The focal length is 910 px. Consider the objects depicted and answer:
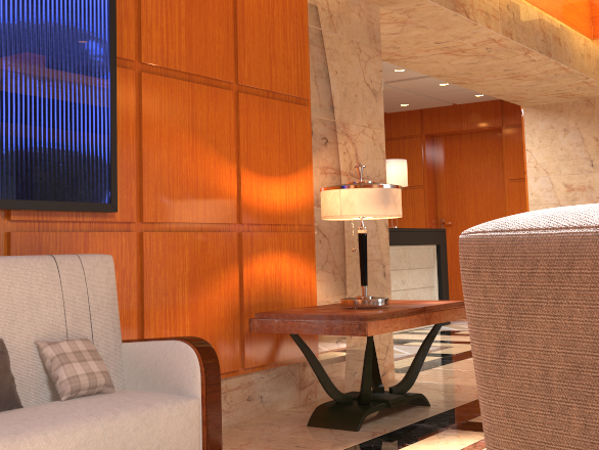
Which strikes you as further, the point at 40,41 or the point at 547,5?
the point at 547,5

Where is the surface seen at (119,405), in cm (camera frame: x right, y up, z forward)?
(-66, -66, 337)

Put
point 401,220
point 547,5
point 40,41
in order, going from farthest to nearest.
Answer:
point 401,220
point 547,5
point 40,41

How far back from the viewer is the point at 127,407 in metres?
3.37

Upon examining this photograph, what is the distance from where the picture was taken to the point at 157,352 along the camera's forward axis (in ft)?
12.3

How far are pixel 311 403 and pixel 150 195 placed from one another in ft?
6.15

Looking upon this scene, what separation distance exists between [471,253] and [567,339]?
13cm

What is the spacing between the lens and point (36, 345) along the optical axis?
3.48 m

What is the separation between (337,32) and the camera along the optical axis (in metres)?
6.18

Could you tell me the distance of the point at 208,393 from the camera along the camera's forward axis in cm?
365

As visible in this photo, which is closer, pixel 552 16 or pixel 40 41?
pixel 40 41

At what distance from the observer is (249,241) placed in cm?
517

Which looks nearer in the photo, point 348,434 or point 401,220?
point 348,434

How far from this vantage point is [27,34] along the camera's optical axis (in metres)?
3.81

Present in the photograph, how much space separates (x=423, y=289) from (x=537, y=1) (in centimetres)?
349

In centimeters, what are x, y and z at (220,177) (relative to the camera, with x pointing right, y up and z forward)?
(-44, 26, 497)

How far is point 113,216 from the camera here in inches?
169

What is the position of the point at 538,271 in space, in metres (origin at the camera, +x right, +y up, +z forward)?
(0.22, -0.04, 0.85)

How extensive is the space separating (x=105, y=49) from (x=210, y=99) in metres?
0.85

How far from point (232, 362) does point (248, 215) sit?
82 centimetres

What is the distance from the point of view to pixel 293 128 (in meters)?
5.59

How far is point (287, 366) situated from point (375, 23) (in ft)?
8.77

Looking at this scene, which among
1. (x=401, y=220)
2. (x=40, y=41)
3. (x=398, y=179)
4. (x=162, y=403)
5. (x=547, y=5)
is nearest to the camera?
(x=162, y=403)
